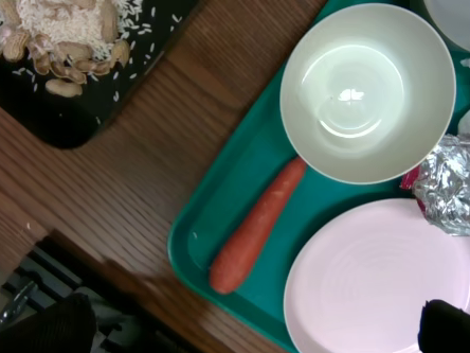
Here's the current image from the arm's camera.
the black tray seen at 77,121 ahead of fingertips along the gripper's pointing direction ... 20.6 centimeters
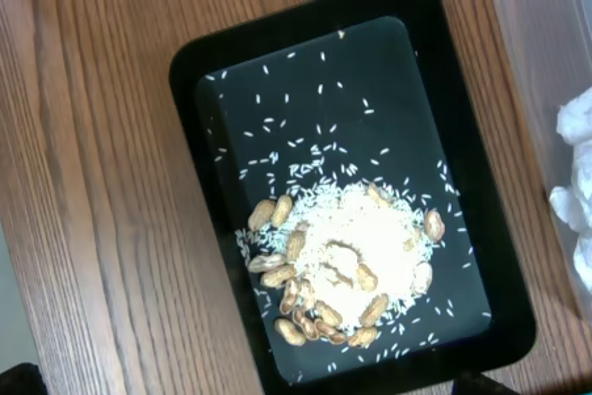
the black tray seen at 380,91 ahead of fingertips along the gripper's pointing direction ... 26.2 centimeters
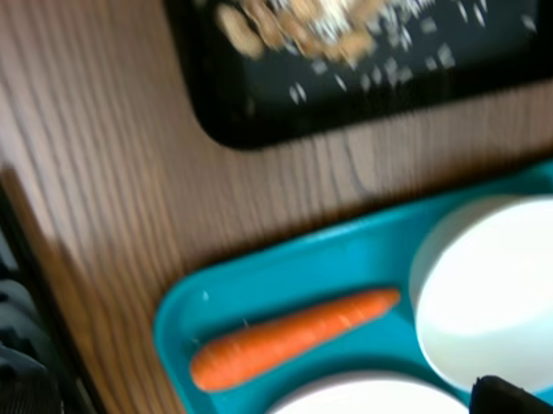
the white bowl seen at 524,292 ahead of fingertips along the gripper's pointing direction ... 16.1 centimeters
